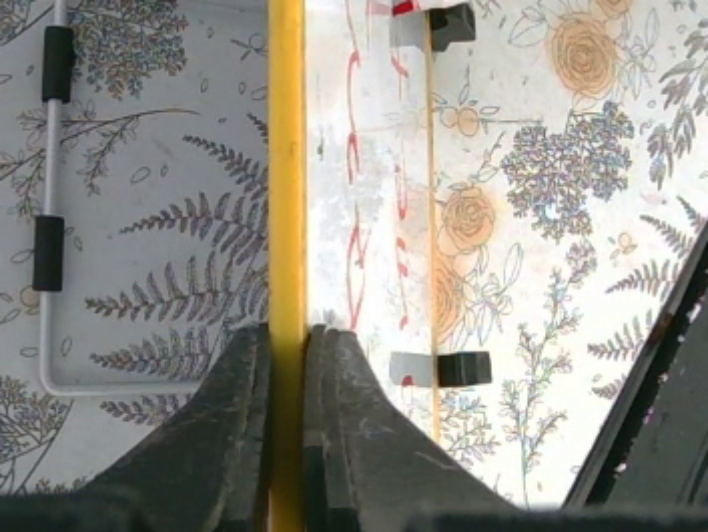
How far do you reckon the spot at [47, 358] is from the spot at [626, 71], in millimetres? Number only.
304

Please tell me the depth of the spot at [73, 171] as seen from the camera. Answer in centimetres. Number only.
30

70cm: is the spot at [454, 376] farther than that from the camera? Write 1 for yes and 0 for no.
0

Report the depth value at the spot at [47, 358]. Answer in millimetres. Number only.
296

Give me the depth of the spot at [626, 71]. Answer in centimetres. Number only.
43

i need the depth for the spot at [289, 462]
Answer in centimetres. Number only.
13

